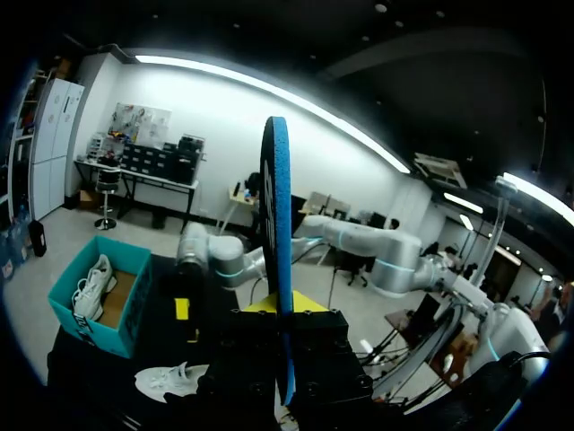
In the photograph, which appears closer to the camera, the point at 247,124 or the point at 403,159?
the point at 247,124

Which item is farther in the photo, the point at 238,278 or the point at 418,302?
the point at 418,302

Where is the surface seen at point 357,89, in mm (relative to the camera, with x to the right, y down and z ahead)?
(1261, -2360, 2645)

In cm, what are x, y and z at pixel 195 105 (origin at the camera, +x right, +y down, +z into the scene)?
(-141.9, -178.2, 229.4)

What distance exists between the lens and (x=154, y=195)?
2580 millimetres

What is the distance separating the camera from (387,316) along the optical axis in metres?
1.03

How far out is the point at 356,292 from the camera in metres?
2.75

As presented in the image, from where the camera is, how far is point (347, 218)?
3.90 m

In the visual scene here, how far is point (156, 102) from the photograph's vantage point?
202.8cm

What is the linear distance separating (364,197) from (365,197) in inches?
1.07

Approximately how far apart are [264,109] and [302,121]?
720mm

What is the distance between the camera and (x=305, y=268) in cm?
295.8

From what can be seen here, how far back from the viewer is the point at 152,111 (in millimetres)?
2046

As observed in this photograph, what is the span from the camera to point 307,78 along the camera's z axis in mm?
2434

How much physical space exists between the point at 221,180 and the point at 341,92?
257.1cm

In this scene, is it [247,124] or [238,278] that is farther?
[247,124]

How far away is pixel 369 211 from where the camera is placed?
13.714 ft

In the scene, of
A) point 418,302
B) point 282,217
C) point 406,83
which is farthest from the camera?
point 418,302

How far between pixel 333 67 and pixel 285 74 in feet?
2.67

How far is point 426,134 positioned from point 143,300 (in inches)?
183.38

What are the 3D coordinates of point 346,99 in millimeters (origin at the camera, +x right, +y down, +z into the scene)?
(1058, -2164, 2766)

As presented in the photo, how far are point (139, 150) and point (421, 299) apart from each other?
5972 millimetres

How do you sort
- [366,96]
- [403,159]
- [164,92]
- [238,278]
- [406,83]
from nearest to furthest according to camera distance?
1. [238,278]
2. [406,83]
3. [164,92]
4. [366,96]
5. [403,159]
